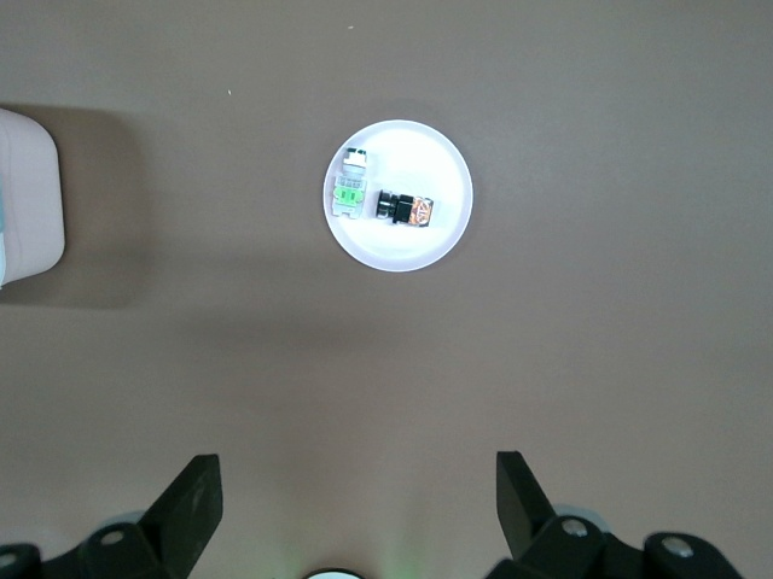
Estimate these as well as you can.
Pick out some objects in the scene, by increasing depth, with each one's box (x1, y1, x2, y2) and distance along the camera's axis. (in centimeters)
1. white plastic container: [0, 110, 64, 286]; 52.8 cm
2. white round plate: [324, 119, 473, 271]; 57.6 cm

